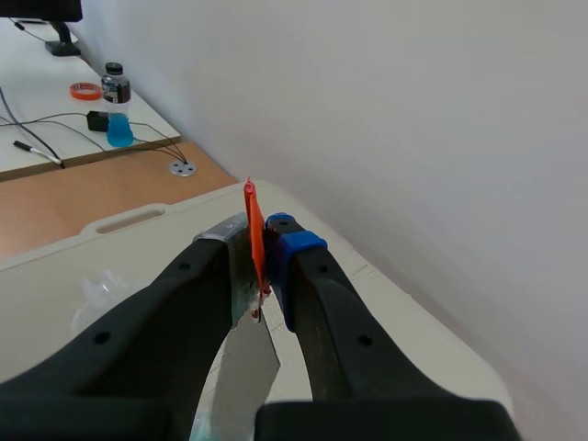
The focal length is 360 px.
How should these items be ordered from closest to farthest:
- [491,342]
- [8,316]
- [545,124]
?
[8,316]
[545,124]
[491,342]

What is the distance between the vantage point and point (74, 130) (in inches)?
39.57

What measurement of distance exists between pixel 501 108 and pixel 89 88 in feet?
4.008

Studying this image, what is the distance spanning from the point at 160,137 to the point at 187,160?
0.127 meters

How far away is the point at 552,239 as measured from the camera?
1.726ft

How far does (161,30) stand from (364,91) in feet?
2.362

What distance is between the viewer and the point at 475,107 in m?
0.539

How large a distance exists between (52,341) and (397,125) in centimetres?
58.9

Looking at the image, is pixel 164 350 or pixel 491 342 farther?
pixel 491 342

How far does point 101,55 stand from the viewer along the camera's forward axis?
136.7cm

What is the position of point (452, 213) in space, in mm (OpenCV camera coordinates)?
(264, -9, 620)

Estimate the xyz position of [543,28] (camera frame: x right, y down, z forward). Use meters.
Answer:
(0.312, -0.243, 0.454)

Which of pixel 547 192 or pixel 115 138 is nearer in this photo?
pixel 547 192

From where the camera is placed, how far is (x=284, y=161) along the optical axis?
871 mm

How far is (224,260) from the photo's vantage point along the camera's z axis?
0.101m

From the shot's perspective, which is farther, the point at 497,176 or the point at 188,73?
the point at 188,73

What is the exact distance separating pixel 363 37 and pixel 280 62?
8.42 inches

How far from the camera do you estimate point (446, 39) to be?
0.535 metres

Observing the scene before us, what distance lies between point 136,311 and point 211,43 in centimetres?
97.3

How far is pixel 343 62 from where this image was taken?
0.668 m

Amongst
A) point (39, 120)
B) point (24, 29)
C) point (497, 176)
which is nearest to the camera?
point (497, 176)

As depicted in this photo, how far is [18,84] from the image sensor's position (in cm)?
111.0

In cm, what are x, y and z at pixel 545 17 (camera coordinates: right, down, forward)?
(31.1, -25.5, 45.0)
